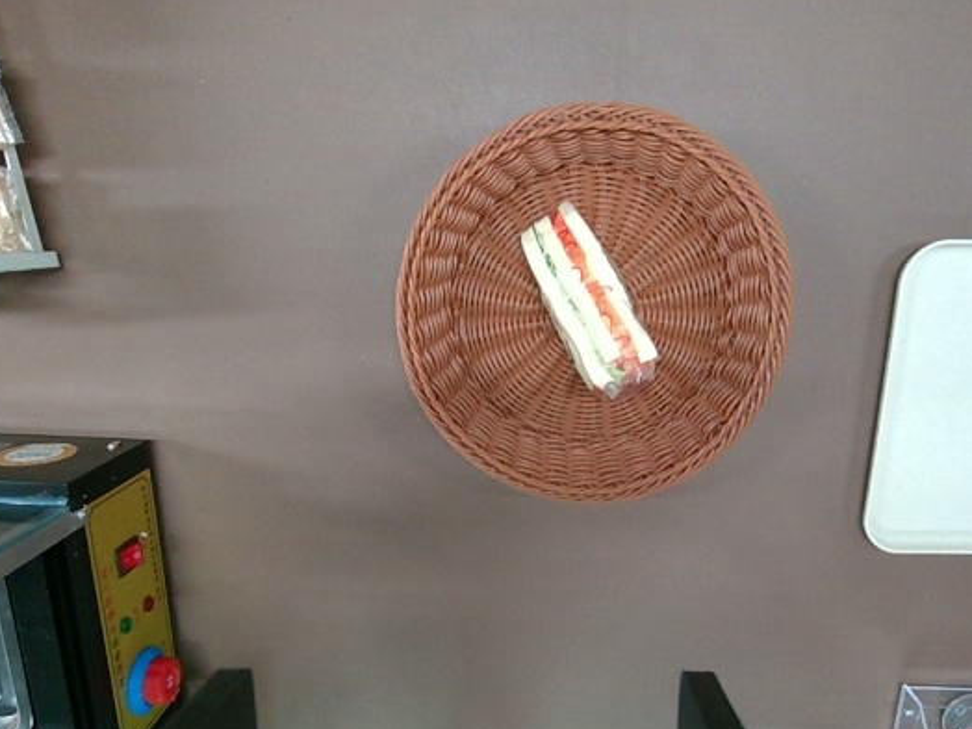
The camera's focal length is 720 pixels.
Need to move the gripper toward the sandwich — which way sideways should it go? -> right
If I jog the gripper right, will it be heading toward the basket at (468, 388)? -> no
